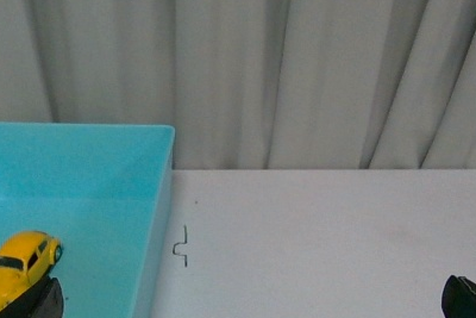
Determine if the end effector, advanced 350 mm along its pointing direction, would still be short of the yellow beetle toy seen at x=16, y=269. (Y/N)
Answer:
N
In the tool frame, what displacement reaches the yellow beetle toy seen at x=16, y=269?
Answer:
left: 172 mm; down: 205 mm; forward: 242 mm
